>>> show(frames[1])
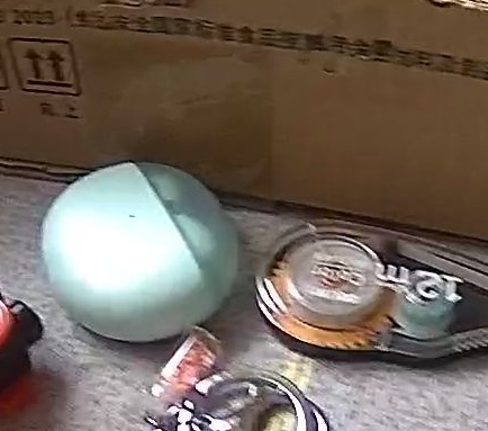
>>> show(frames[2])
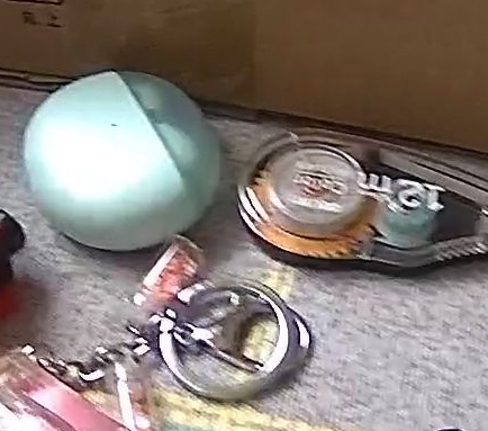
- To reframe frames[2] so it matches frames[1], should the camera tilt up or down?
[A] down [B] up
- [B]
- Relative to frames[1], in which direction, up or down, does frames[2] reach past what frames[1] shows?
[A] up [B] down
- [B]
